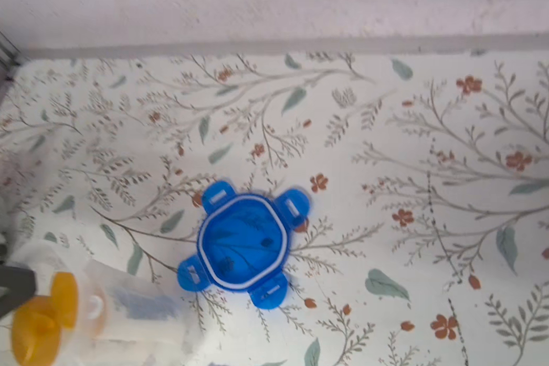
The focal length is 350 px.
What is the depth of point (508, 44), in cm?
30.5
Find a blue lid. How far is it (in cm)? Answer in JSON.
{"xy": [242, 245], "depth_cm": 32.1}
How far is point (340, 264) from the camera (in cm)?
28.6
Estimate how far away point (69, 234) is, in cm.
40.0
